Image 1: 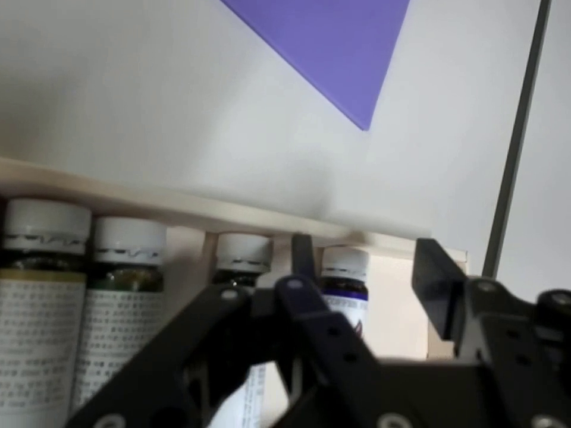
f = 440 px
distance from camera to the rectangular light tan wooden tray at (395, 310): 24 cm
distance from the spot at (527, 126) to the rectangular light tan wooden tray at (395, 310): 24 cm
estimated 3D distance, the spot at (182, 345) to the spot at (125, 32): 12 cm
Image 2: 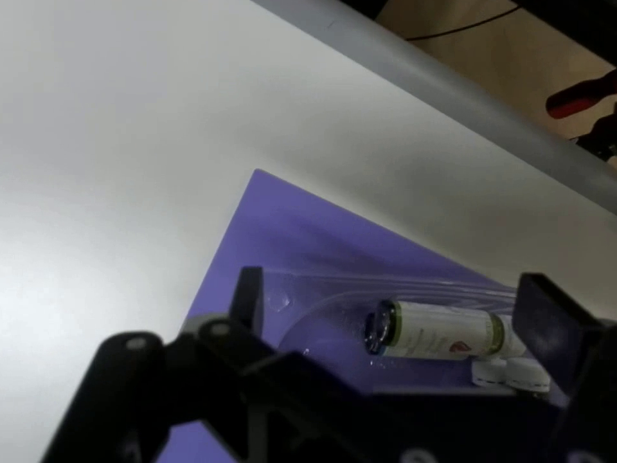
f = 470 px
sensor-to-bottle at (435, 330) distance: 24 cm
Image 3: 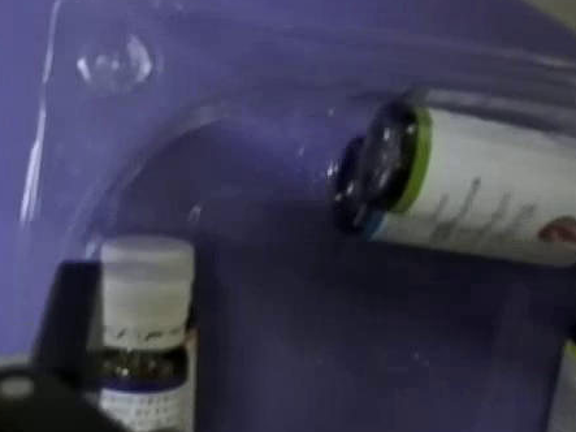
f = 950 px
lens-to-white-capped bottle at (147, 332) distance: 20 cm
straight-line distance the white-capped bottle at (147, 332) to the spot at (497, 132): 9 cm
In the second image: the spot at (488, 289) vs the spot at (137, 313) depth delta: 4 cm
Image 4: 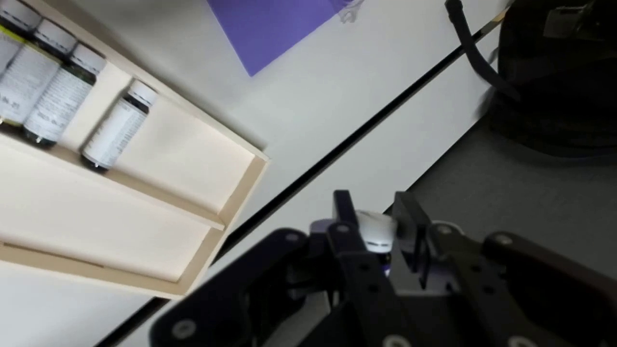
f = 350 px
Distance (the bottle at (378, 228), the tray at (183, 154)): 25 cm
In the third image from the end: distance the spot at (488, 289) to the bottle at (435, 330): 7 cm
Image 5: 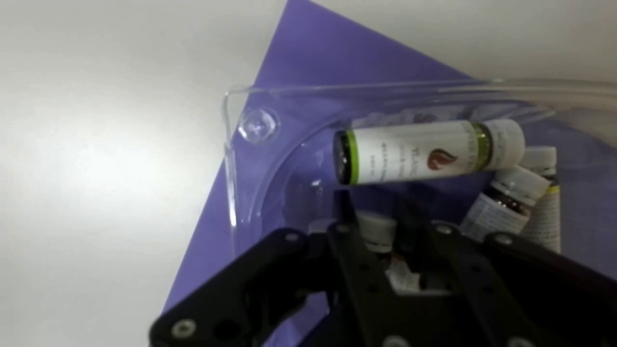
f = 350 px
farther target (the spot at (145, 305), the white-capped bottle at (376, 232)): The spot at (145, 305)
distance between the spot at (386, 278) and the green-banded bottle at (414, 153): 7 cm
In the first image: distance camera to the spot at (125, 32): 16 cm
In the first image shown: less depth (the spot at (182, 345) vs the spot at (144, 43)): The spot at (182, 345)
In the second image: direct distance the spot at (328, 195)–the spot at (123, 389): 20 cm
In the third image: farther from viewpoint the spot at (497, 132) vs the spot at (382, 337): The spot at (382, 337)
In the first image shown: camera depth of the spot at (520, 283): 34 cm
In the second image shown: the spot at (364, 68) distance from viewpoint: 29 cm
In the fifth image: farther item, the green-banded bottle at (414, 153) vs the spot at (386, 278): The green-banded bottle at (414, 153)
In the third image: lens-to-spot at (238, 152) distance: 24 cm
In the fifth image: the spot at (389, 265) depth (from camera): 15 cm
